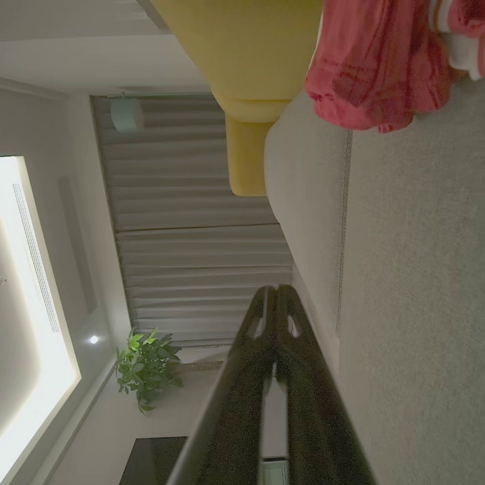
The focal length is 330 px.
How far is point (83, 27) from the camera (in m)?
1.465
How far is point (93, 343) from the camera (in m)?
3.530
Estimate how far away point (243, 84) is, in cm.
110.6
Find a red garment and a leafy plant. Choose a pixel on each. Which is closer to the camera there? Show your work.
Red garment: pixel (381, 75), depth ≈ 16.1 cm
Leafy plant: pixel (147, 361), depth ≈ 329.9 cm
Compare the depths: 16.1 < 329.9
Answer: red garment
